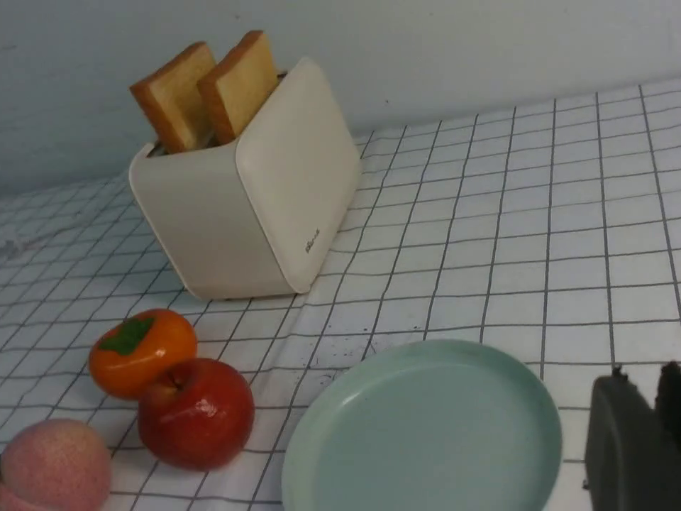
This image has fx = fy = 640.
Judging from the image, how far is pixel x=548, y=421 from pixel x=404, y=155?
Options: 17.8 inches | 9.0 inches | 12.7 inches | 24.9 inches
17.8 inches
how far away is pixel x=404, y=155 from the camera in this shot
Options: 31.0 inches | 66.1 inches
31.0 inches
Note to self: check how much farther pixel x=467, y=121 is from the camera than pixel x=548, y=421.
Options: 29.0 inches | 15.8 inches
15.8 inches
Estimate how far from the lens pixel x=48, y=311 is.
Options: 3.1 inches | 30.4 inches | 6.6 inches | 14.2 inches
30.4 inches
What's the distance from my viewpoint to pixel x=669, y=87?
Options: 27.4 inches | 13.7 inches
27.4 inches
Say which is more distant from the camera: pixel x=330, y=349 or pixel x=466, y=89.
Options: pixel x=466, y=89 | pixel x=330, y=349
pixel x=466, y=89
